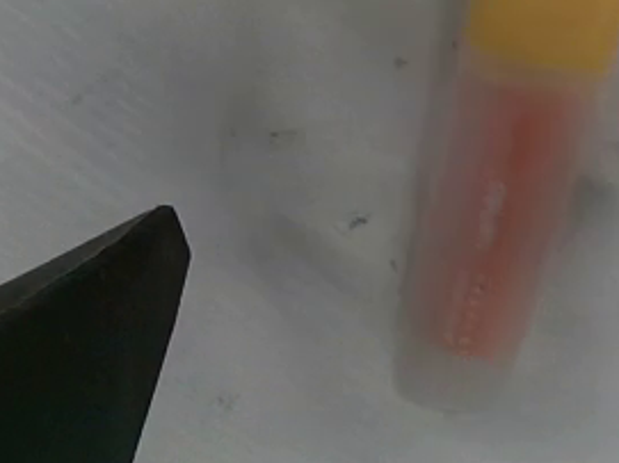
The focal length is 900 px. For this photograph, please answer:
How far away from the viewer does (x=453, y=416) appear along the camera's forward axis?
19.4 centimetres

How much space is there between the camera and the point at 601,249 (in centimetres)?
16.4

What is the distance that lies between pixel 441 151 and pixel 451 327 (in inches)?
1.30

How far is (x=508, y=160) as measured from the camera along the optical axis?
0.140 m

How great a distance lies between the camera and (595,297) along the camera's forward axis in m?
0.170

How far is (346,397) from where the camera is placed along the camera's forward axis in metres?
0.196

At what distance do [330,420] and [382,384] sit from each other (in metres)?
0.016

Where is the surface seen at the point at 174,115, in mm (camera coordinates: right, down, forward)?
(-23, -21, 163)

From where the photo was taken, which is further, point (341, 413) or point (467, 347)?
point (341, 413)

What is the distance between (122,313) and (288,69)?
50mm

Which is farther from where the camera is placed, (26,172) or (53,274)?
(26,172)

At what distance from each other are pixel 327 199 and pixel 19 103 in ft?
0.189

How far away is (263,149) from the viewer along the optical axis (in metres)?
0.164

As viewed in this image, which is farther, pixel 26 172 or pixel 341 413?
pixel 341 413

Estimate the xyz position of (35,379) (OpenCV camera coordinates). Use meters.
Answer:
(-0.030, 0.016, 0.108)

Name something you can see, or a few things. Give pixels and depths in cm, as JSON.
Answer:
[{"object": "orange-capped marker", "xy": [542, 51], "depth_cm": 12.7}]

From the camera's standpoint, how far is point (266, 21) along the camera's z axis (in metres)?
0.150

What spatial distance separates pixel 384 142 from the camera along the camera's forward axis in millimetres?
159
